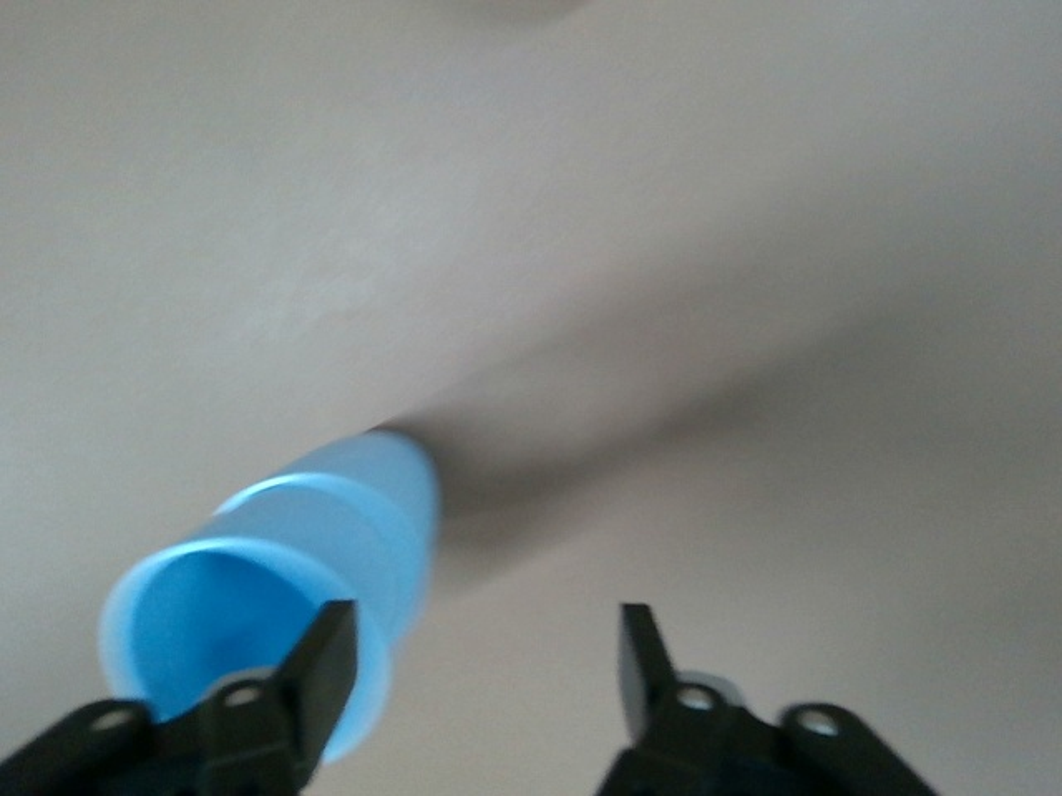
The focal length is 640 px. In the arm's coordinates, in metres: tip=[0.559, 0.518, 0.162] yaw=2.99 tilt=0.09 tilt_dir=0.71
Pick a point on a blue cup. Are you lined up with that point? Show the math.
Blue cup: pixel (341, 526)
Spot straight below the gripper: (530, 457)
Error right in the image ≈ -0.049 m
Error up in the image ≈ 0.018 m (as if seen from straight overhead; perspective puts the point's pixel below the landing spot)
Image right, in the arm's axes = (cos(yaw), sin(yaw)) = (cos(2.99), sin(2.99)) = (-0.989, 0.151)
Image up, in the arm's axes = (-sin(yaw), cos(yaw)) = (-0.151, -0.989)
Move = error right · image right + error up · image up = -0.049 · (-0.989, 0.151) + 0.018 · (-0.151, -0.989) = (0.046, -0.025) m
New position = tip + move = (0.559, 0.518) + (0.046, -0.025) = (0.605, 0.493) m
Length of the move = √(0.046² + (-0.025)²) = 0.052 m
Lined up (within 0.02 m)? 0.052 ≥ 0.02, so no
